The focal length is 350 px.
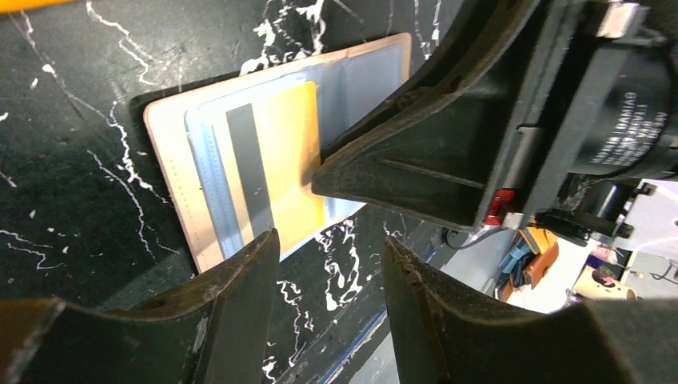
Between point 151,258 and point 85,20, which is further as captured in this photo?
point 151,258

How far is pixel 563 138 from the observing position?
0.125 meters

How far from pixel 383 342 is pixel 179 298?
0.362m

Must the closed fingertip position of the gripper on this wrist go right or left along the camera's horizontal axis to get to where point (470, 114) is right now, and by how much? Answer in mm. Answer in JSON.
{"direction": "right", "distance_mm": 58}

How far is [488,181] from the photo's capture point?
0.143 metres

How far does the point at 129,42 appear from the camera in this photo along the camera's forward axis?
0.108 metres

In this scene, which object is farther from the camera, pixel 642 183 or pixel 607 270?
pixel 607 270

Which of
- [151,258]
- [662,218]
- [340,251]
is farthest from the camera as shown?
[662,218]

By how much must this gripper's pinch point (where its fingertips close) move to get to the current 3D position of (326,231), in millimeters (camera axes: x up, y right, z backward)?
(-6, -2, -78)

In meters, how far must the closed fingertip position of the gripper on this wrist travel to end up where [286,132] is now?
0.051

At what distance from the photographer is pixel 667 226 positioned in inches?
12.83

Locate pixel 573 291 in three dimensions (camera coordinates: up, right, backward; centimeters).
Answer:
(-65.3, 163.7, -232.2)

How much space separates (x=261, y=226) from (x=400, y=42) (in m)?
0.132

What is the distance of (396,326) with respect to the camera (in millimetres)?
109

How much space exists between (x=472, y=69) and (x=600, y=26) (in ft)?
0.122

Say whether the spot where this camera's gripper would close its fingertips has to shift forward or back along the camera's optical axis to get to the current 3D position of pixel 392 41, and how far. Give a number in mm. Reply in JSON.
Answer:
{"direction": "forward", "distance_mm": 46}

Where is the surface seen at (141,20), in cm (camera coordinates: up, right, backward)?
(5.5, -6.1, -10.8)

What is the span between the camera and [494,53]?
0.383 feet

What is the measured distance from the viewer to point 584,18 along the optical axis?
4.18 inches

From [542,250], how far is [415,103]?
740 mm

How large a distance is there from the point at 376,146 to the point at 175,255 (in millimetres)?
100

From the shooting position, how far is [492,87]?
0.125 m

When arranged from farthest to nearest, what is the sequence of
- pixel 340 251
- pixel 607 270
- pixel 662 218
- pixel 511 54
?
pixel 607 270 → pixel 662 218 → pixel 340 251 → pixel 511 54

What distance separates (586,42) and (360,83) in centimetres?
10.2

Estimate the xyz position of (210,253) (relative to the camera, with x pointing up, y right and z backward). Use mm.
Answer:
(-26, -54, -153)

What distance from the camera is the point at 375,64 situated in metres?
0.190

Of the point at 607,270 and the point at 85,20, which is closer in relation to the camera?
the point at 85,20
